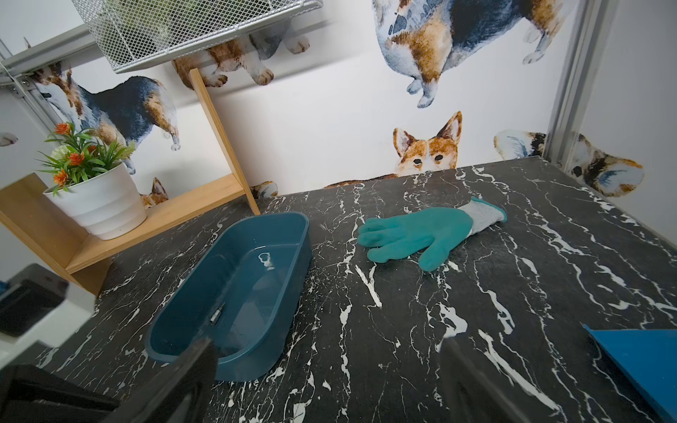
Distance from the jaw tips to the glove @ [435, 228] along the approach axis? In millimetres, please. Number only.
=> 261
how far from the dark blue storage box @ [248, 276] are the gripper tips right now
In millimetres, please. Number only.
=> 349
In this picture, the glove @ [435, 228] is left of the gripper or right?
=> right
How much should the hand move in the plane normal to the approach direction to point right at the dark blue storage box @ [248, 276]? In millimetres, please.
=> left by 142 / down by 186
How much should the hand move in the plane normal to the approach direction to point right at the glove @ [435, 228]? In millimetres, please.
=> right by 165 / down by 96
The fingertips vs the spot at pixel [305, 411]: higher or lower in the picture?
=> higher
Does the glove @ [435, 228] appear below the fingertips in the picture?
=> no
